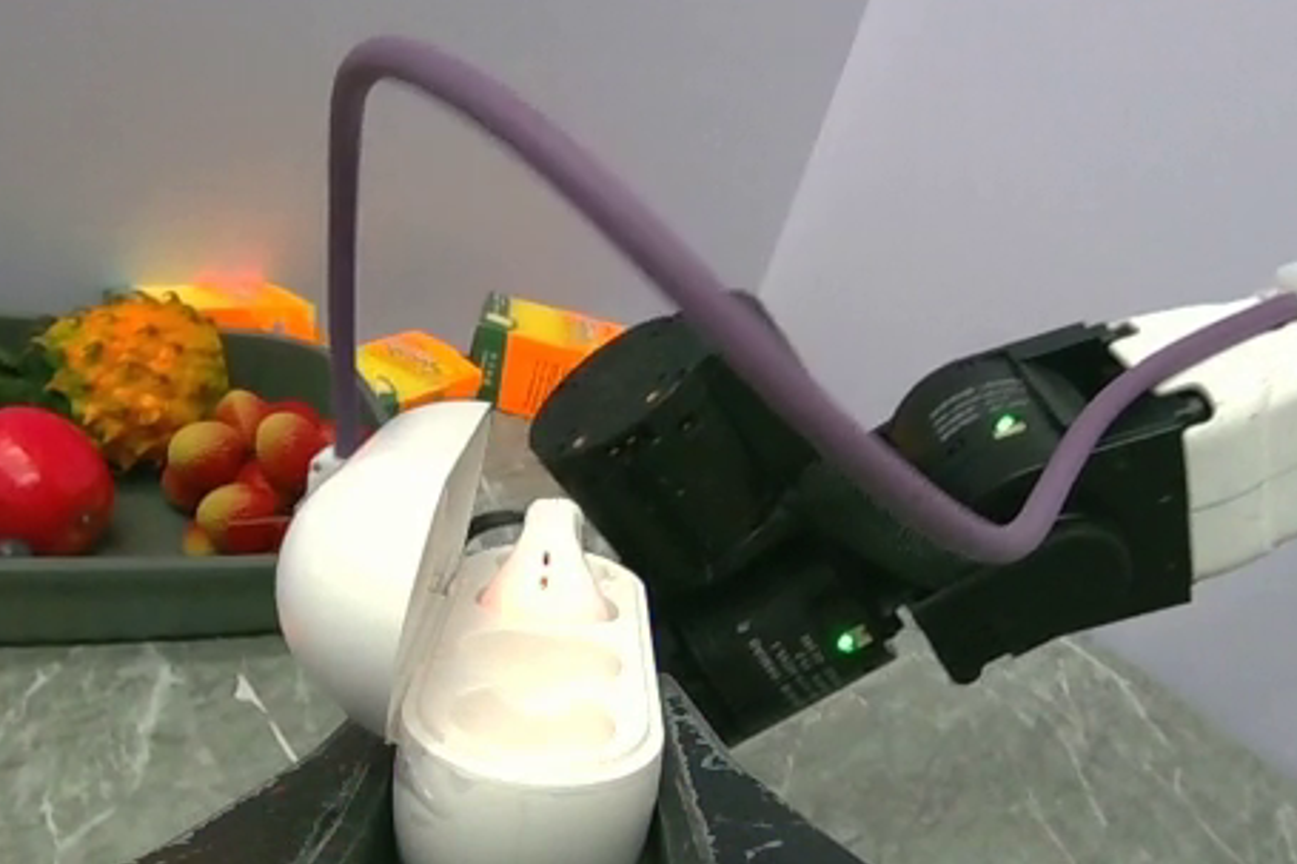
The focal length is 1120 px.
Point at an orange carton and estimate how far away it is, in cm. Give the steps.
Position in the image: (525, 343)
Opposite edges: (525, 417), (554, 310)
Apparent span = sqrt((554 - 525)**2 + (417 - 310)**2) = 111 px
True span ~ 8.9 cm
Depth = focal length * true span / apparent span = 1120 * 8.9 / 111 = 89.8 cm
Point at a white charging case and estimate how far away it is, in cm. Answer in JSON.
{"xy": [520, 708], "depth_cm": 10.6}
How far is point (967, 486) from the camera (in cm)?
29.2
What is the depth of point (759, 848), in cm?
8.6
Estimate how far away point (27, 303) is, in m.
0.73
